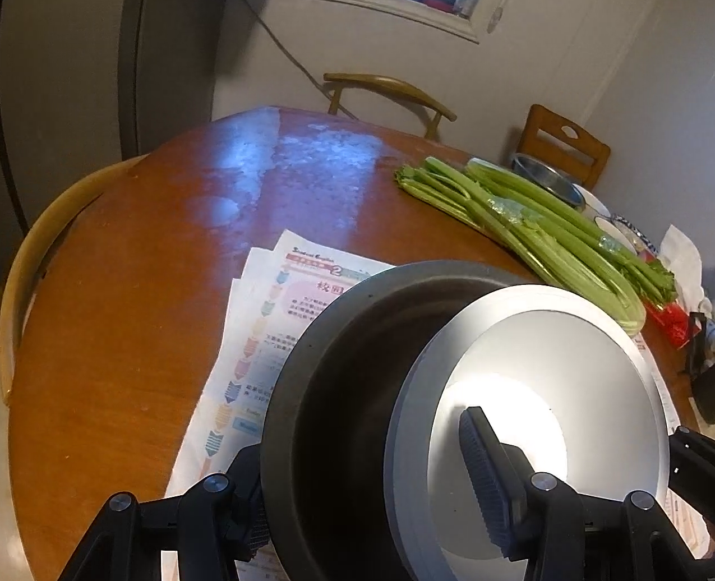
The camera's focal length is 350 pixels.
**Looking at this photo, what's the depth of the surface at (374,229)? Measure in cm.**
39.4 cm

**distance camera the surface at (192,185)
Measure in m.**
0.372 m

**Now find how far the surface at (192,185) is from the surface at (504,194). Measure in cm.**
46.9 cm

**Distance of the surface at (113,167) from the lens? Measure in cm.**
41.4 cm

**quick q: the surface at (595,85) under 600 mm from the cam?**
no

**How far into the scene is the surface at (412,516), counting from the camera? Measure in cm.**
6.2 cm

